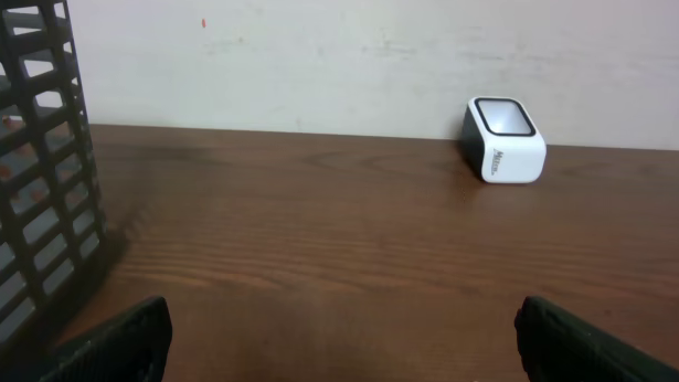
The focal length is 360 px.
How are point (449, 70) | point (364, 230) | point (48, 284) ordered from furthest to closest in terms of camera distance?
point (449, 70), point (364, 230), point (48, 284)

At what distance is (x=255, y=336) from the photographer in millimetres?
282

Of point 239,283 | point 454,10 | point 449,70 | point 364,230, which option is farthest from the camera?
point 449,70

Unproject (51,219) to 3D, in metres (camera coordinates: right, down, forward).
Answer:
(-0.190, 0.019, 0.235)

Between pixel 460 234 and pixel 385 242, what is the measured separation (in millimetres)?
89

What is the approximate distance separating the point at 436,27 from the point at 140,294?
1.691ft

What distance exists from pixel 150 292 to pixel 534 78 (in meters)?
0.613

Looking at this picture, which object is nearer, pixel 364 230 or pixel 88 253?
pixel 88 253

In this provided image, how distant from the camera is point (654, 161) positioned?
593 millimetres

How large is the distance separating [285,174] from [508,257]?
0.967 feet

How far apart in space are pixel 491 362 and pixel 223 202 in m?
0.327

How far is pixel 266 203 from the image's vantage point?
437mm

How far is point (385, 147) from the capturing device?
588 millimetres

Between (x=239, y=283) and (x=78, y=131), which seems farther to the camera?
(x=239, y=283)

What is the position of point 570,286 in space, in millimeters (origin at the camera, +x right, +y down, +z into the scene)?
(223, 92, 342)

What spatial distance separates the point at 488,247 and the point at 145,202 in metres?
0.398

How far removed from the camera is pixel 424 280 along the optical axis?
341 millimetres

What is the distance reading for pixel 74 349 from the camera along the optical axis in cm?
6.5

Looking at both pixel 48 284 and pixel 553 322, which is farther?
pixel 48 284

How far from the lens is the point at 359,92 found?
58.7cm

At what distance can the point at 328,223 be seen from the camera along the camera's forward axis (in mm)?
410

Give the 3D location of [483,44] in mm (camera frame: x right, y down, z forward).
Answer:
(221, -226, 549)

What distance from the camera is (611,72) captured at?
0.572m
